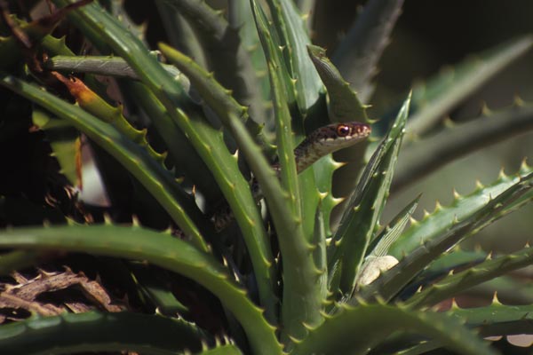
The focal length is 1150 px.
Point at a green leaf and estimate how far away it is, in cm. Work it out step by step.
Pixel: (367, 205)
Edge pixels: (340, 290), (409, 97)
Span in the image = √((409 - 340)² + (290 - 97)²) = 205 px
True span ≈ 9.5 cm
Distance = focal length × true span / span in the image = 1150 × 9.5 / 205 = 53.3 cm
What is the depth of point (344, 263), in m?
0.530
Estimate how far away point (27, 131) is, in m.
0.567
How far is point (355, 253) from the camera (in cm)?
52.7
